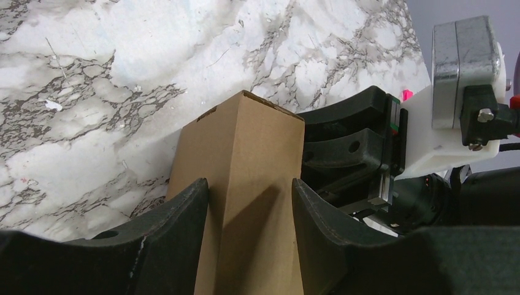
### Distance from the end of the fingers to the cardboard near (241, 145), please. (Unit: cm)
2 centimeters

